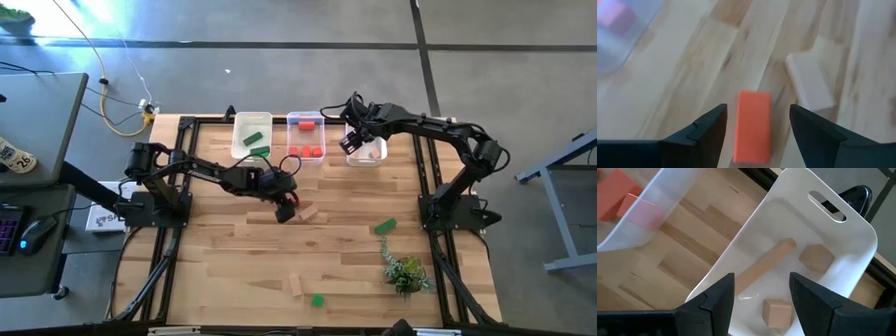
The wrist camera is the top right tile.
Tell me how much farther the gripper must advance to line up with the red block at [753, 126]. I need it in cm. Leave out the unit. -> 1.4
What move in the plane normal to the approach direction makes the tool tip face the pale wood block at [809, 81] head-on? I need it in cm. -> right: 5.4 and up: 0.6
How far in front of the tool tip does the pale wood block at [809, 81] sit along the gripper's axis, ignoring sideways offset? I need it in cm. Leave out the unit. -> 5.2
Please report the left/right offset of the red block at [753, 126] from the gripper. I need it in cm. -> left: 0.5
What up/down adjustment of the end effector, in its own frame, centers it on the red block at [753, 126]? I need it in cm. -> down: 2.2
